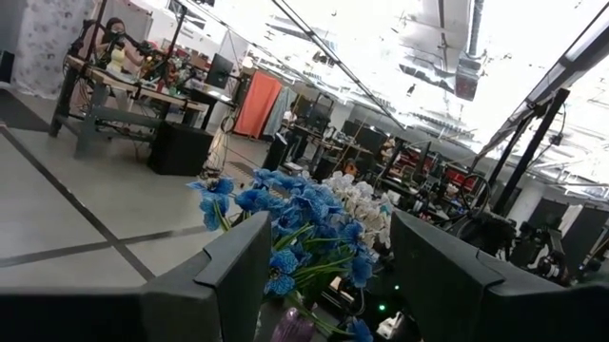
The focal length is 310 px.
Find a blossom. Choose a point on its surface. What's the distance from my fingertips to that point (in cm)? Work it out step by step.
Where the fingertips would meet: pixel (334, 227), depth ≈ 11.0 cm
Blossom: pixel (284, 261), depth ≈ 20.3 cm
Forward = object depth − fingertip depth = 20.3 − 11.0 = 9.3 cm
Right of the fingertips ≈ -2.5 cm
Down from the fingertips ≈ 3.9 cm
Total distance = √(forward² + right² + down²) = √(9.3² + (-2.5)² + 3.9²) = 10.4 cm
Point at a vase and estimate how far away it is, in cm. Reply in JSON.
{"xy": [299, 327], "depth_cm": 49.4}
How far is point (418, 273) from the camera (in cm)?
8.4
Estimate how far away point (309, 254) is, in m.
0.326
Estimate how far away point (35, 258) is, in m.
1.643
